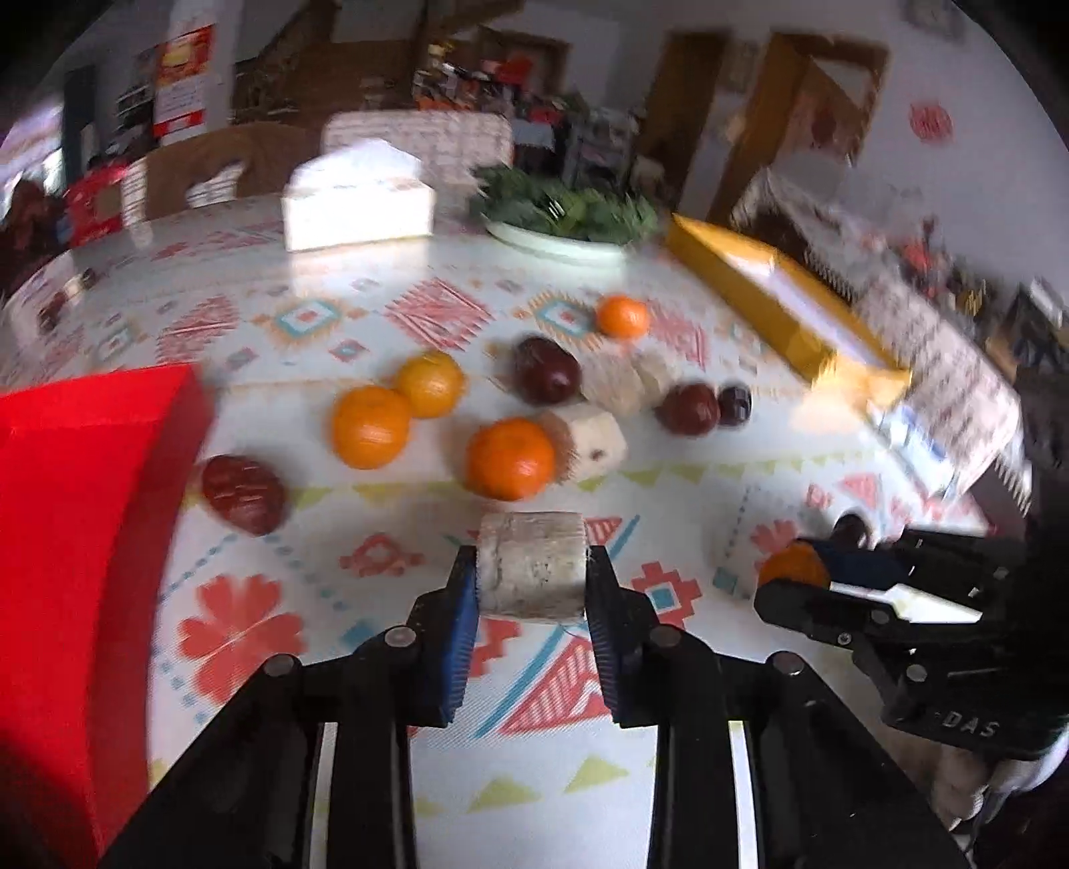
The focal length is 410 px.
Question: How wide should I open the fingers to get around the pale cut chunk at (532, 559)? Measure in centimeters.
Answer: 3.1 cm

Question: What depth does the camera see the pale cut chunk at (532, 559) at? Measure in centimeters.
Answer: 11.1 cm

